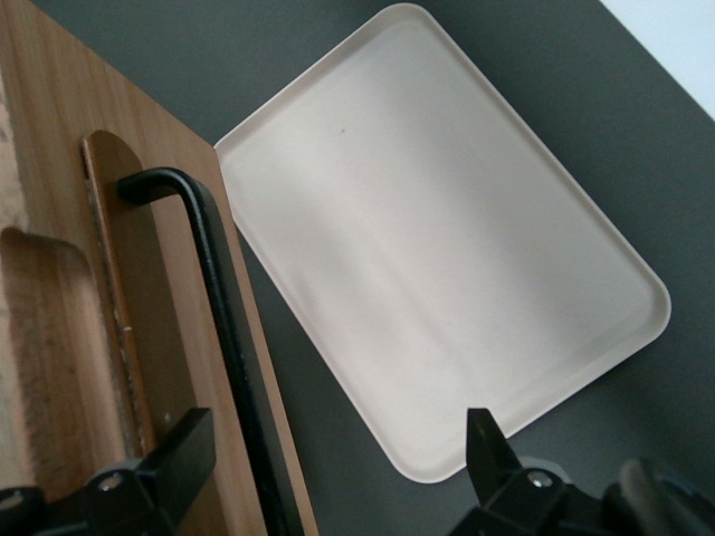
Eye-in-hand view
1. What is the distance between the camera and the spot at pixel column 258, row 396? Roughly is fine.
I'd estimate 16 centimeters.
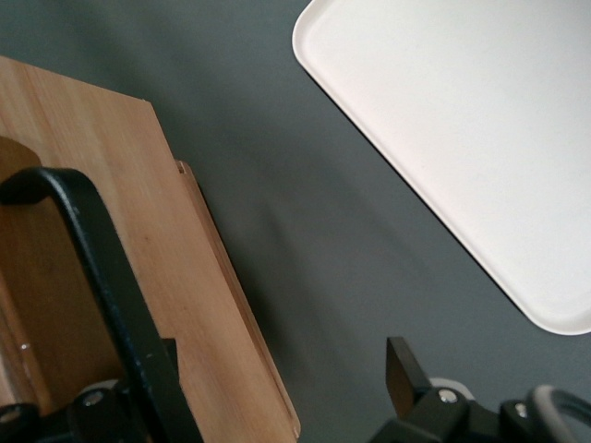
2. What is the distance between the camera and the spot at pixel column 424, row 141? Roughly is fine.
I'd estimate 33 centimeters.
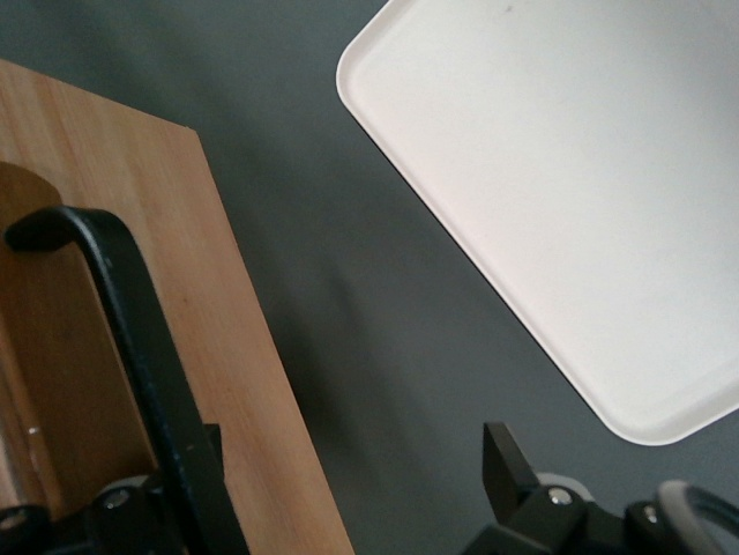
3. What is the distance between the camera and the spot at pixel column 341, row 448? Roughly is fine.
I'd estimate 40 centimeters.
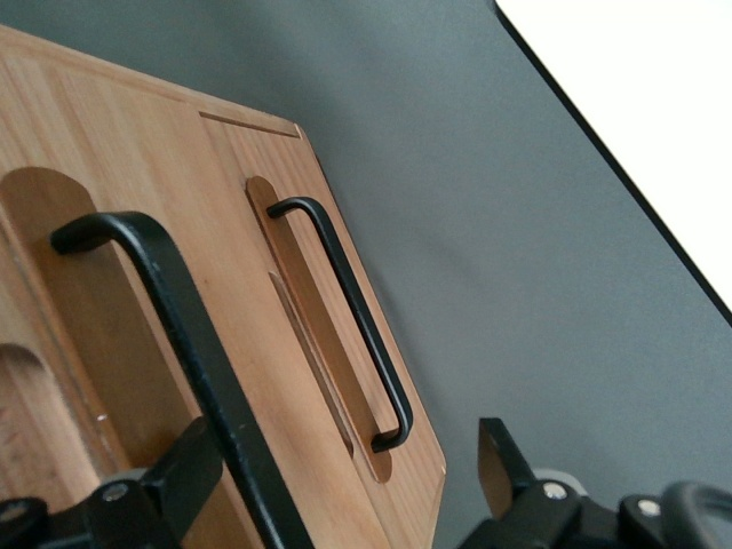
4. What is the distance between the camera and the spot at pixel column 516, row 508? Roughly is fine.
I'd estimate 9 centimeters.
